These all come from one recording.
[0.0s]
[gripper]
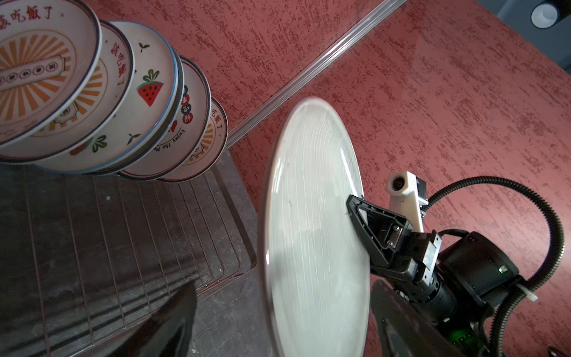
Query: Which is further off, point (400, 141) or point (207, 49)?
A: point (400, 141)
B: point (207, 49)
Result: A
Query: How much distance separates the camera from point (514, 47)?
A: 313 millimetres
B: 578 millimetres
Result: B
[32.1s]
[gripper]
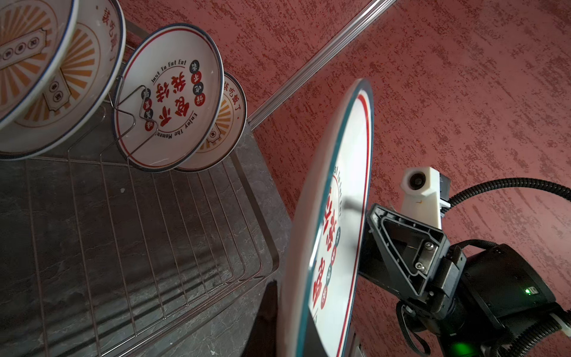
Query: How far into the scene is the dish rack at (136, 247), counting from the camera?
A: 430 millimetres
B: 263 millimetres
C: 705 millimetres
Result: B
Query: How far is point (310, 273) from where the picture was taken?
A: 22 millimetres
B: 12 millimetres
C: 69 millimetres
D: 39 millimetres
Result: C
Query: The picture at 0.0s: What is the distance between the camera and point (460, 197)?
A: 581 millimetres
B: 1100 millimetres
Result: A
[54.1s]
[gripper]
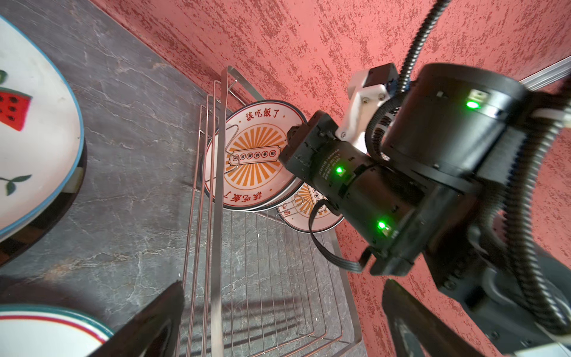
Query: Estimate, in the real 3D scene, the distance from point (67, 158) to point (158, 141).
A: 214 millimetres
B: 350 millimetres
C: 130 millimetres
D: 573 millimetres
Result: C
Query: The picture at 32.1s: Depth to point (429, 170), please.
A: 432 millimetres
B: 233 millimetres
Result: B
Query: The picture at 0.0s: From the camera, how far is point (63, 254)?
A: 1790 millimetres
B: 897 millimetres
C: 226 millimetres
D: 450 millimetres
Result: C
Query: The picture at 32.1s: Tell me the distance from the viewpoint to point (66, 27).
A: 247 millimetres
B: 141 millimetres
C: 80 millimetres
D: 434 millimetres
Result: B
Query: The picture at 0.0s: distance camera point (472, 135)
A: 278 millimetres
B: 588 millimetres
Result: B
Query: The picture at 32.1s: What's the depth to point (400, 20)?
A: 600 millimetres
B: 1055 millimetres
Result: A
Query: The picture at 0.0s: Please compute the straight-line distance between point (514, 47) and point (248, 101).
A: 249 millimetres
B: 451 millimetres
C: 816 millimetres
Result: C
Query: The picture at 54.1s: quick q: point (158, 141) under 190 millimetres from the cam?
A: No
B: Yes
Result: A
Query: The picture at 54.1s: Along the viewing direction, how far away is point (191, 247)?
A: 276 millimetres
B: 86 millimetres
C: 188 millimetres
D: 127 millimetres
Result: A
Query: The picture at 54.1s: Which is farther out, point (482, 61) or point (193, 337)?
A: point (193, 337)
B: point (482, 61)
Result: B
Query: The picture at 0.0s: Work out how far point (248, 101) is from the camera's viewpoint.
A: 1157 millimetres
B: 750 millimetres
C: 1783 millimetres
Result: B
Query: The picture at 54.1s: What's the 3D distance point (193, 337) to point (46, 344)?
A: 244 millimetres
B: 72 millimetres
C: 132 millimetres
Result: C
